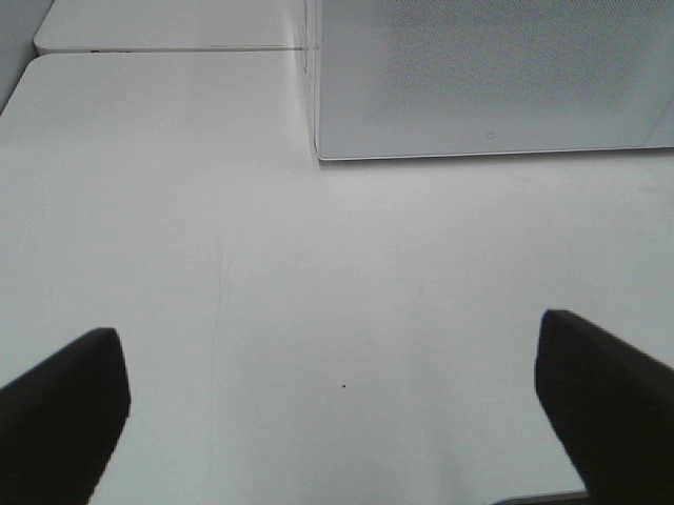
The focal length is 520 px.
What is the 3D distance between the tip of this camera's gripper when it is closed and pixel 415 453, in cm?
26.2

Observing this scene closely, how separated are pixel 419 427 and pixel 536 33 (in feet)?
1.093

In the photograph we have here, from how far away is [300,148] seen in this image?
1.839 feet

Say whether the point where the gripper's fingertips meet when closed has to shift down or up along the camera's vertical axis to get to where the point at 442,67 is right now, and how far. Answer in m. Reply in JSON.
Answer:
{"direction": "up", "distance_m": 0.174}

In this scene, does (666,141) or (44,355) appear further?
(666,141)

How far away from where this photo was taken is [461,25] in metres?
0.431

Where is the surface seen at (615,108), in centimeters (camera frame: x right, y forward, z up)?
(27.4, 51.4, 11.8)

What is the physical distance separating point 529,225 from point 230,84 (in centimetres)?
38.6

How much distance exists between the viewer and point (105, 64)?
2.168 ft

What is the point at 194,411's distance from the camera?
36.4cm

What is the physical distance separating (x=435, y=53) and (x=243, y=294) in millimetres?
262

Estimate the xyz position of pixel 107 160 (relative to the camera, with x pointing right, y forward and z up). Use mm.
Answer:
(-234, 540, 71)

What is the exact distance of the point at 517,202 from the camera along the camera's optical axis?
51.2cm

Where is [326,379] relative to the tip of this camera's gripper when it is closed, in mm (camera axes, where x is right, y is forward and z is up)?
(-6, 262, -78)

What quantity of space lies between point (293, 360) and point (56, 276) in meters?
0.216

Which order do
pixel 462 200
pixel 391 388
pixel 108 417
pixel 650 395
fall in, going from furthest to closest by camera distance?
pixel 462 200 → pixel 391 388 → pixel 108 417 → pixel 650 395

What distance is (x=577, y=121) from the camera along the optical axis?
1.713 feet

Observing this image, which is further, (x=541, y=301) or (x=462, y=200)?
(x=462, y=200)

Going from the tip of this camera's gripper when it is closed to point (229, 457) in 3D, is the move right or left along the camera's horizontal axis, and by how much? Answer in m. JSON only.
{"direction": "left", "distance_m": 0.070}

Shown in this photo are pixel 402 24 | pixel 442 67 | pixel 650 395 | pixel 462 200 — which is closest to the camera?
pixel 650 395

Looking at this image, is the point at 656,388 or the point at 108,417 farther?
the point at 108,417

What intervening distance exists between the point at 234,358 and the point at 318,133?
228 mm

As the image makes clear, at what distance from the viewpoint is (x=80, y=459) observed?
0.330 feet

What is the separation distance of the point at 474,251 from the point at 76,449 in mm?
409

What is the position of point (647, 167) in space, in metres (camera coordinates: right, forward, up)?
(0.329, 0.553, 0.065)

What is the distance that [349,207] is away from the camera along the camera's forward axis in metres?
0.502

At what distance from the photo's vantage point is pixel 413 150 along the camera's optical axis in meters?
0.531
